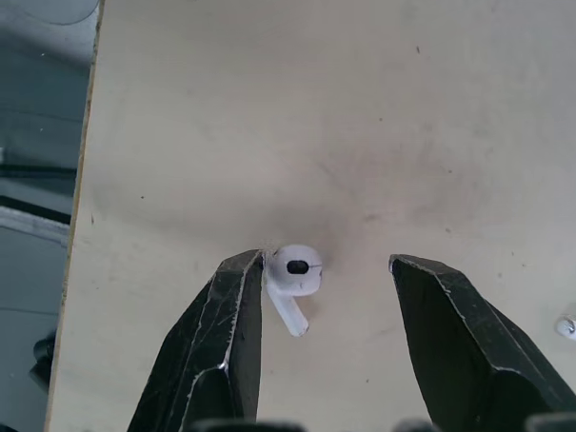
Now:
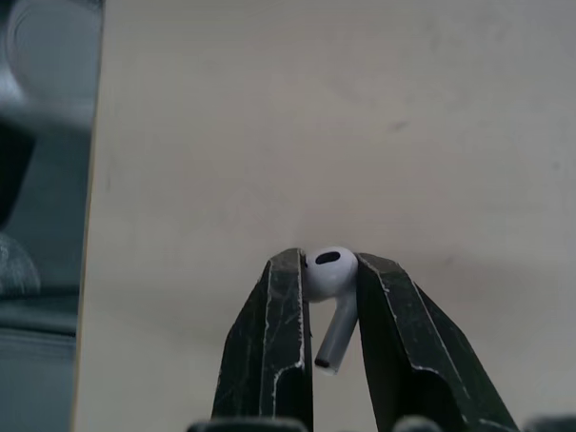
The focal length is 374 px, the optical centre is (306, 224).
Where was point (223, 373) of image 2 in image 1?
on the gripper
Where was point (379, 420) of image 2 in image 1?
on the gripper
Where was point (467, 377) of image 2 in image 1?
on the gripper
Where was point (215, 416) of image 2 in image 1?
on the gripper
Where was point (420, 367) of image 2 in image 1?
on the gripper
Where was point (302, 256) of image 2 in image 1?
on the gripper
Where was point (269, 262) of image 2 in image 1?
on the gripper
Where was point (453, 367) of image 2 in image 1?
on the gripper
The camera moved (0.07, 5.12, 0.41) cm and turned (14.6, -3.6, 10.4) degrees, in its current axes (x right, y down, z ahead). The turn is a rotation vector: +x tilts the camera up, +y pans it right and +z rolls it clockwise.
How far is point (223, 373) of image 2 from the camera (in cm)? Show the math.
Same point in image 1: it moves with the camera, so can't triangulate
Depth ≈ 6.1 cm
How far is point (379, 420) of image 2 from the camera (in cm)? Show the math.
Same point in image 1: it moves with the camera, so can't triangulate
Depth ≈ 7.2 cm
